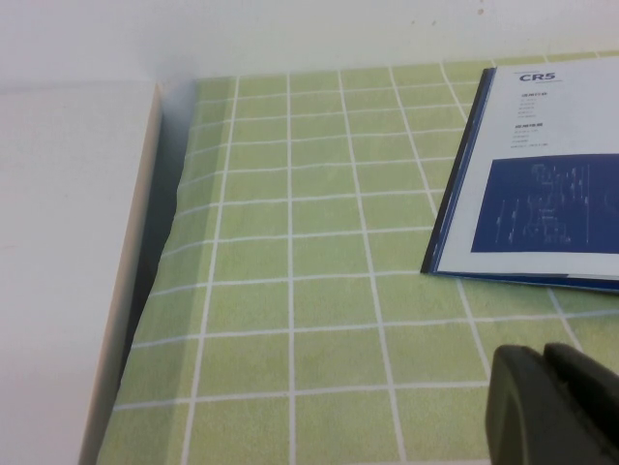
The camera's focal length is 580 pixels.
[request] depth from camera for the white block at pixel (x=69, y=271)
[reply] 37.5 cm.
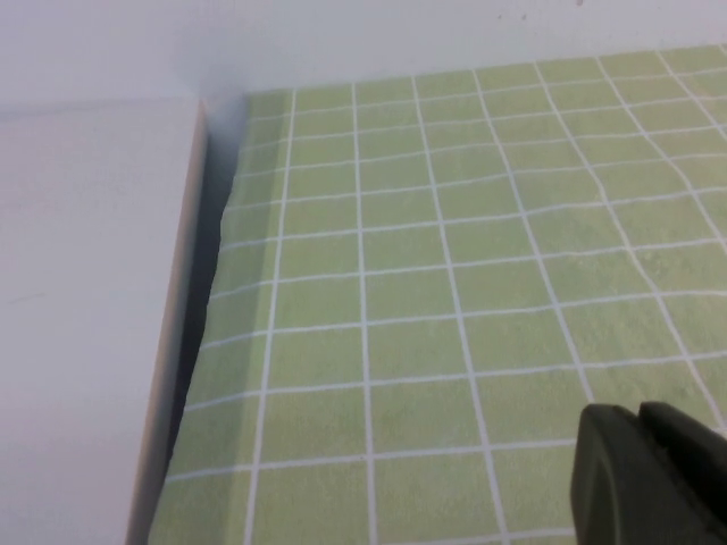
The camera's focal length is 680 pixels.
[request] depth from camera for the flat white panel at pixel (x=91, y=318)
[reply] 38.3 cm.
